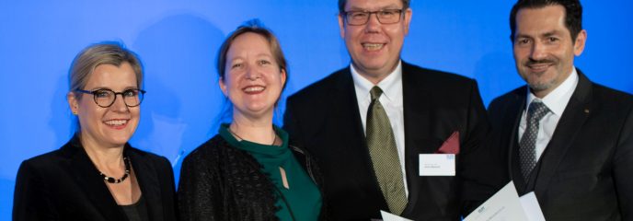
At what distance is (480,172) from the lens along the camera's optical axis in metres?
2.91

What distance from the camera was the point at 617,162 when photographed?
9.83ft

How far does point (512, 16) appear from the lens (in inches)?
134

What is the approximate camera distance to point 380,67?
115 inches

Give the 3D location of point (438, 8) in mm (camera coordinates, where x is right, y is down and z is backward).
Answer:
(747, -623, -3902)

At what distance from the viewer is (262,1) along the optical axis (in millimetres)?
3477

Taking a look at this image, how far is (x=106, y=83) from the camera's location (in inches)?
96.7

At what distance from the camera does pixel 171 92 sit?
331cm

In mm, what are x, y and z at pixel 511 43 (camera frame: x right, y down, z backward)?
(1238, -424, -4051)

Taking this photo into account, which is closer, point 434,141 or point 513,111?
point 434,141

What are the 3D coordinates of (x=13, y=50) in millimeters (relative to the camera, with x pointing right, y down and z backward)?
(-1457, -290, -3061)

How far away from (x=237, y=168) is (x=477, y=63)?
6.86 ft

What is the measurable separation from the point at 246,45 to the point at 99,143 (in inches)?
27.2

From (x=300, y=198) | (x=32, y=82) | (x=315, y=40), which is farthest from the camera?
(x=315, y=40)

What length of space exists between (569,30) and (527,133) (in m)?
0.57

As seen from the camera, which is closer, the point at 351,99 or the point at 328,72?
the point at 351,99

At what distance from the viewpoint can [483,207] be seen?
2.51m

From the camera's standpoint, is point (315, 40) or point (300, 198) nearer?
point (300, 198)

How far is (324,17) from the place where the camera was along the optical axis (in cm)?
368

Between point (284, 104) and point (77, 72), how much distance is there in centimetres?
101

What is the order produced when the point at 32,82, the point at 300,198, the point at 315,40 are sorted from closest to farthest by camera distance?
the point at 300,198
the point at 32,82
the point at 315,40

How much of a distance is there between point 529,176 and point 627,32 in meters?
1.73

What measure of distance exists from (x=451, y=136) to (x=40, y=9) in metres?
2.06
